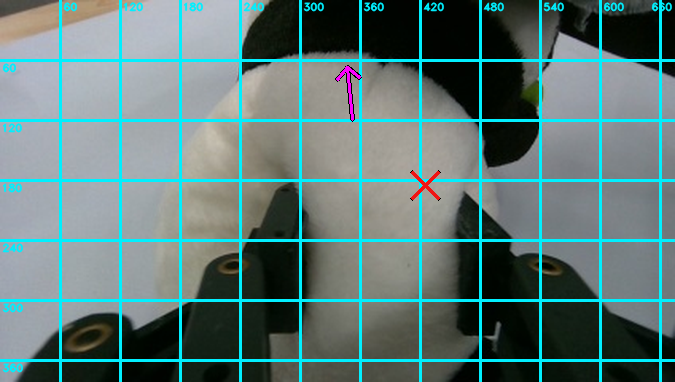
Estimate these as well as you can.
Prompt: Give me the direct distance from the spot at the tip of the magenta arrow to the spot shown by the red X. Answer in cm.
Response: Approx. 4.4 centimeters.

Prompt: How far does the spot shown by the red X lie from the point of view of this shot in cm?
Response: Approx. 10.1 centimeters.

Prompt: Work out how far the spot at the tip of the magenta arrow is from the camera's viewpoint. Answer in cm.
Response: Approx. 10.9 centimeters.

